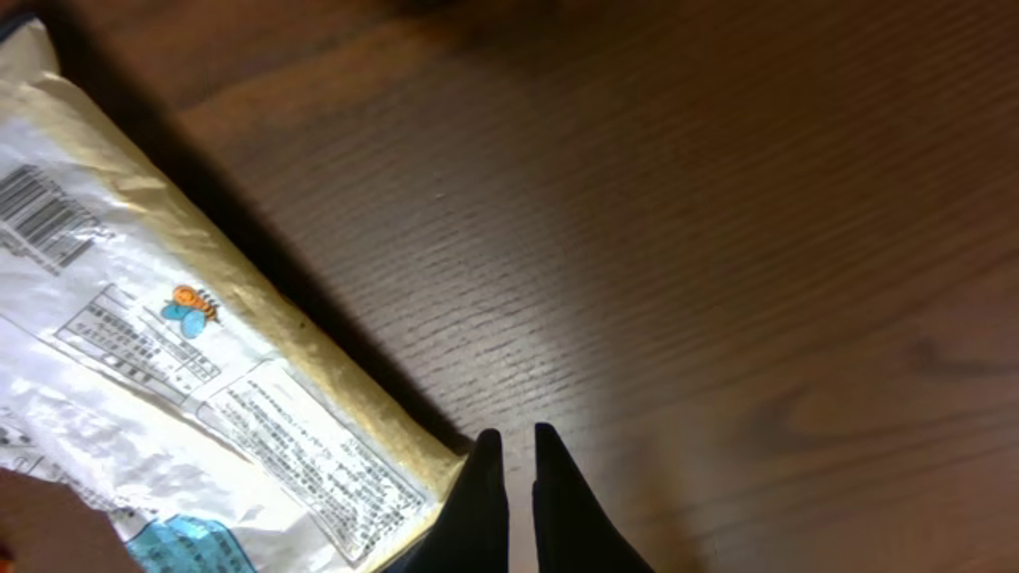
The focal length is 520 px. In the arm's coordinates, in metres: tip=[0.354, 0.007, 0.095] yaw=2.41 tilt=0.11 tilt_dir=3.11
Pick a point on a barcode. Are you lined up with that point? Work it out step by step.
Barcode: pixel (54, 228)
Spot straight below the gripper: (483, 277)
Offset right in the picture ≈ -0.117 m
Offset up in the picture ≈ 0.031 m
Picture right, in the arm's axes = (cos(yaw), sin(yaw)) = (cos(2.41), sin(2.41)) = (-0.744, 0.668)
Picture up, in the arm's axes = (-sin(yaw), cos(yaw)) = (-0.668, -0.744)
Move = offset right × picture right + offset up × picture up = -0.117 × (-0.744, 0.668) + 0.031 × (-0.668, -0.744) = (0.066, -0.101) m
Target = tip + move = (0.354, 0.007) + (0.066, -0.101) = (0.420, -0.094) m
Distance to move = √(0.066² + (-0.101)²) = 0.121 m
Lined up (within 0.02 m)? 0.121 ≥ 0.02, so no
